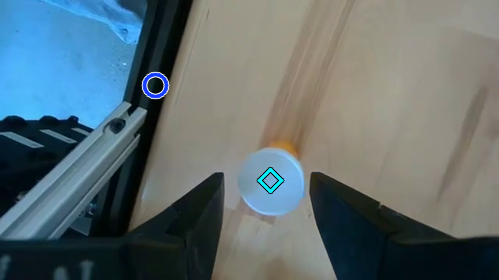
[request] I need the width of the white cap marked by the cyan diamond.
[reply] 0.027 m
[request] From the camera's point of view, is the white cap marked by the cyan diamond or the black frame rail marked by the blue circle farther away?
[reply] The black frame rail
